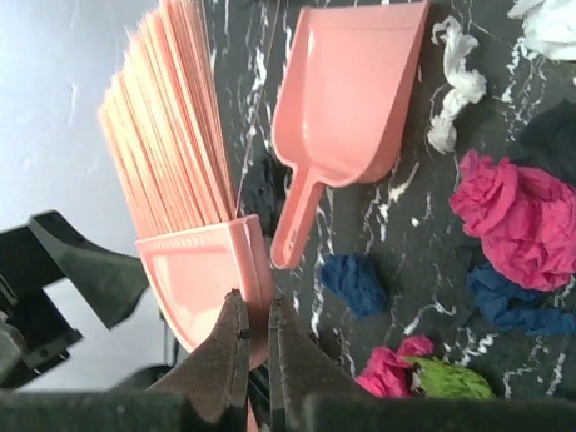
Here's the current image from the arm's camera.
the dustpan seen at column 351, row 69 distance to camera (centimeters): 37
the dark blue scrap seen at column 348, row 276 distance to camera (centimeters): 36
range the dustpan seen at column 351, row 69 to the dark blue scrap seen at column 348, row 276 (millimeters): 155
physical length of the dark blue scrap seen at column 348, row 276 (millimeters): 58
